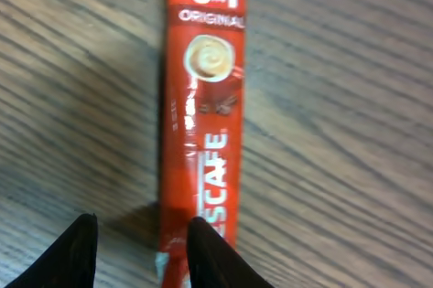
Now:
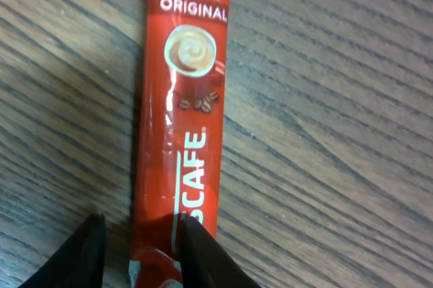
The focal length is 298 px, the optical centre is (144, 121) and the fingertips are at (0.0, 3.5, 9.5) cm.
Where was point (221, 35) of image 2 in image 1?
[239, 42]
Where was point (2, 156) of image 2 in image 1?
[39, 159]
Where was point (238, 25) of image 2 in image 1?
[255, 31]
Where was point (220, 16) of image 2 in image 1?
[237, 25]
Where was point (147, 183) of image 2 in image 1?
[172, 181]
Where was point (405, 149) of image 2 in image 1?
[423, 147]
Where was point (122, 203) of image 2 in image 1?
[149, 200]
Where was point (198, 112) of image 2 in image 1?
[217, 115]
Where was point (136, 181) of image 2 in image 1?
[162, 179]
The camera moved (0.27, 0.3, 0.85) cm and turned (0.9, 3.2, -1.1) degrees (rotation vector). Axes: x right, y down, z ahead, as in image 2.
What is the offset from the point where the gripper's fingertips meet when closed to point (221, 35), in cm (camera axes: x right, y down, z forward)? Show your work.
Match in image 1: (239, 42)
Lens distortion: small
Corrected for the turn = (239, 42) rotated by (-0.9, -3.2, 1.1) degrees = (222, 50)
Shift in y = 50 - 35 = 15 px
Pixels from centre = 50 - 121 = -71 px
Depth = (focal length * move down - pixels from centre * move ahead) / shift = (298 * 0.3 - (-71) * 0.85) / 15 = (89.4 - (-60.35)) / 15 = 149.75 / 15 = 10.0 cm
Right of the camera = (x - centre x) * depth / focal length = (221 - 144) * 10.0 / 298 = 2.6 cm
Down from the camera = (y - centre y) * depth / focal length = (35 - 121) * 10.0 / 298 = -2.9 cm
Offset = (right, down, depth) - fingertips = (2.6, -2.9, 10.0) - (0.0, 3.5, 9.5) = (2.6, -6.4, 0.5) cm
If I closed now, would that point be between the fingertips? no
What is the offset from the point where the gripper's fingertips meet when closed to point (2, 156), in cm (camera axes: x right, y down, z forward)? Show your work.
Match in image 1: (39, 159)
Lens distortion: small
Corrected for the turn = (39, 159) rotated by (-0.9, -3.2, 1.1) degrees = (19, 162)
Shift in x = 19 - 2 = 17 px
Pixels from centre = 19 - 144 = -125 px
Depth = (focal length * move right - pixels from centre * move ahead) / shift = (298 * 0.27 - (-125) * 0.85) / 17 = (80.46 - (-106.25)) / 17 = 186.71 / 17 = 11.0 cm
Right of the camera = (x - centre x) * depth / focal length = (2 - 144) * 11.0 / 298 = -5.2 cm
Down from the camera = (y - centre y) * depth / focal length = (156 - 121) * 11.0 / 298 = 1.3 cm
Offset = (right, down, depth) - fingertips = (-5.2, 1.3, 11.0) - (0.0, 3.5, 9.5) = (-5.2, -2.2, 1.5) cm
If I closed now, would that point be between the fingertips? no
